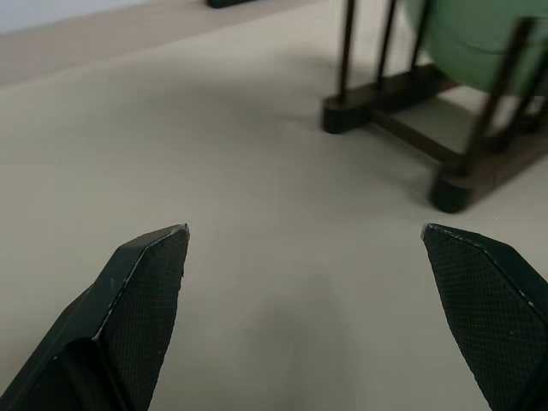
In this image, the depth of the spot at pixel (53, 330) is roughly 0.058 meters.
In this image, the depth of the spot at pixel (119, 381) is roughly 0.060 meters.
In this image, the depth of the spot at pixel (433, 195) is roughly 0.190 meters.
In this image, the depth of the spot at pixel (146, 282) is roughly 0.072 meters.
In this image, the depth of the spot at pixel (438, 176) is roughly 0.185 meters.
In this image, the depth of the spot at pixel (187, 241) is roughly 0.102 meters.
